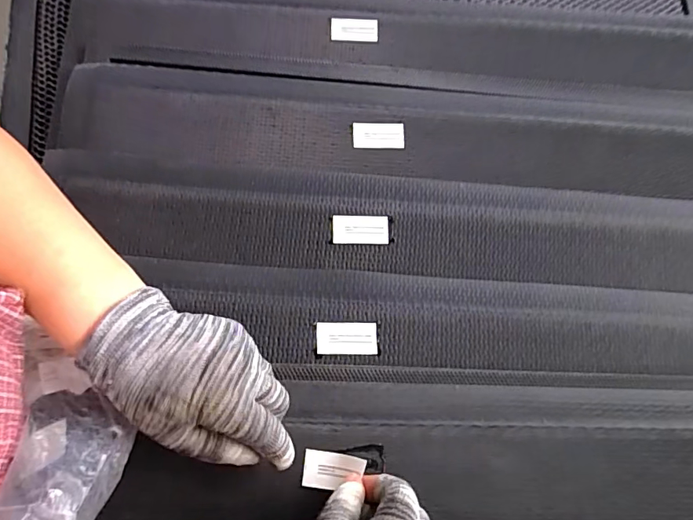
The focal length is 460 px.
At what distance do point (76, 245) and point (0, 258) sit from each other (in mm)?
40

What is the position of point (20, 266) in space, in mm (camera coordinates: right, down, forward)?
(-200, 4, 284)

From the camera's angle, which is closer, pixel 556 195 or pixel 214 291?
pixel 214 291

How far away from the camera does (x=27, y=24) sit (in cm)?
48.0

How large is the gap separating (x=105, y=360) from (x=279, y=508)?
0.16 m

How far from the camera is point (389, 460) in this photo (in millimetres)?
346

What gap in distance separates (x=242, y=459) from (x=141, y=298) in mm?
127

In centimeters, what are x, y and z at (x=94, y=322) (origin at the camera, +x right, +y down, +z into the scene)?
(-15.3, 3.8, 28.2)

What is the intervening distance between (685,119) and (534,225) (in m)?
0.20

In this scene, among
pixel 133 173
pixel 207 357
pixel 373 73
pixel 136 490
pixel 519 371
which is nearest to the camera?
pixel 207 357

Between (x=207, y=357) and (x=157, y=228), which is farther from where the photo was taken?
(x=157, y=228)

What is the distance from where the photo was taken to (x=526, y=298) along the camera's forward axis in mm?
400

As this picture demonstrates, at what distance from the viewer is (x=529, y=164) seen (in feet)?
1.46

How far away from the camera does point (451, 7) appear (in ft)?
1.63

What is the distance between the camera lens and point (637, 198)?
430 mm

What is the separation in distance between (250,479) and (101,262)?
0.629 feet

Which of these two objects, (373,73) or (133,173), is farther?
(373,73)

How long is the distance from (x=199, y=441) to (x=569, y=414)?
0.904 feet

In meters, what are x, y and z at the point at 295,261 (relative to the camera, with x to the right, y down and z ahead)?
(-0.045, 0.001, 0.412)

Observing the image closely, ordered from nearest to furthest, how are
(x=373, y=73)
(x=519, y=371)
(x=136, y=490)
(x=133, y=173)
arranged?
(x=136, y=490) → (x=519, y=371) → (x=133, y=173) → (x=373, y=73)

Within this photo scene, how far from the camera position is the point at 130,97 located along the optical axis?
450 millimetres

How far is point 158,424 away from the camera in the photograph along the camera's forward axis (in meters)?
0.28

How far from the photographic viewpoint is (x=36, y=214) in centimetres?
29.1
